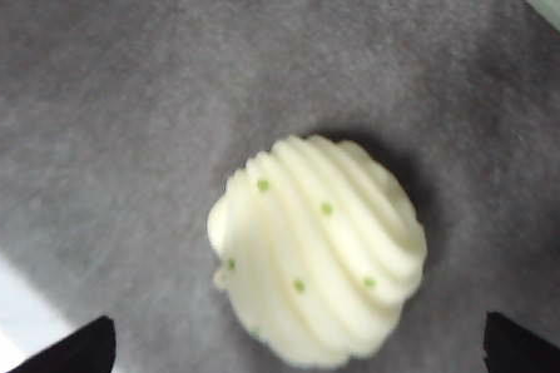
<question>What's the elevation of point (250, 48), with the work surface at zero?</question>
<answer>~0 millimetres.</answer>
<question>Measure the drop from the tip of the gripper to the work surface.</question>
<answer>~39 millimetres.</answer>
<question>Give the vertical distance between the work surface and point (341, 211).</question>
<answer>~28 millimetres.</answer>
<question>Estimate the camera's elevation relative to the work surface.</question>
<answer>~158 millimetres.</answer>
